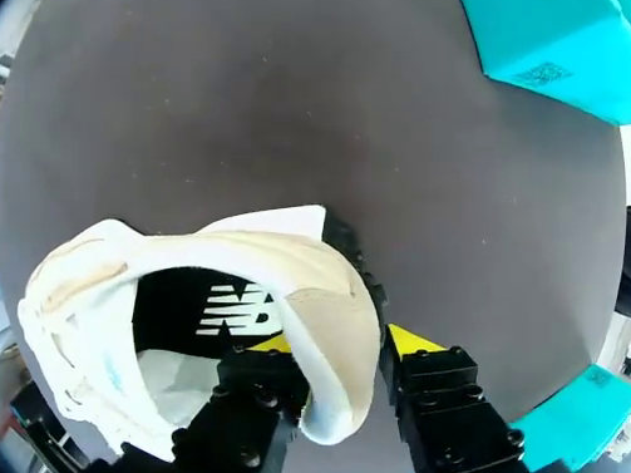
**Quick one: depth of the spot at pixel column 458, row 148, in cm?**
Estimated at 16 centimetres.

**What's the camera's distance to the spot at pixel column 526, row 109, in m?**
Looks like 0.16 metres.

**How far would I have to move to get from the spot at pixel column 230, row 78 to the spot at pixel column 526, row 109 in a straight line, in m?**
Close to 0.25 metres.

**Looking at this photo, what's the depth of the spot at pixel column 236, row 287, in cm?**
13 centimetres.

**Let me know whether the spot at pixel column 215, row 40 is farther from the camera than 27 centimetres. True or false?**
false

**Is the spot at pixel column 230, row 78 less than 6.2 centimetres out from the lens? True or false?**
false

